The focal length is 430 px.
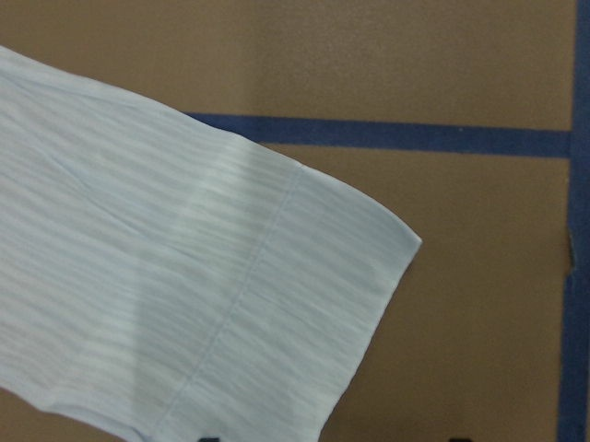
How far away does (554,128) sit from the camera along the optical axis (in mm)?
151

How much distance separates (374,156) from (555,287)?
0.256ft

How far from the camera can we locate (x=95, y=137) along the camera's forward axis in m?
0.161

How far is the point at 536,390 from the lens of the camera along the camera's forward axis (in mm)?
147

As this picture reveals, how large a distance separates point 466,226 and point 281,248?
67 mm

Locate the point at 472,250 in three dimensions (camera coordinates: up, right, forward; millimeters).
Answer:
(-11, 62, 151)

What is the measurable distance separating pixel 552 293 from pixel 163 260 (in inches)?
5.47

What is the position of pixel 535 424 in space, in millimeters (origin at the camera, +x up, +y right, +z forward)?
(-71, 83, 147)

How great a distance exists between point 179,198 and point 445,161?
3.86 inches

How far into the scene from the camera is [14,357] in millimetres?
159

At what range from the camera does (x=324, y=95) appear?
0.157 m

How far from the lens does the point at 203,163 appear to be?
0.157m

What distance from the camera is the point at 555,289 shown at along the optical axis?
0.148 meters

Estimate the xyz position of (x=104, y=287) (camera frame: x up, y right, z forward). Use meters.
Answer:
(-0.025, -0.071, 0.158)

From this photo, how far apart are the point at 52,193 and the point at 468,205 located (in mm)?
155

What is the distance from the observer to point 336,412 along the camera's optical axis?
15.2 cm

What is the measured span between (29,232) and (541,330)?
190 millimetres

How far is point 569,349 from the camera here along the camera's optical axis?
14.7 cm
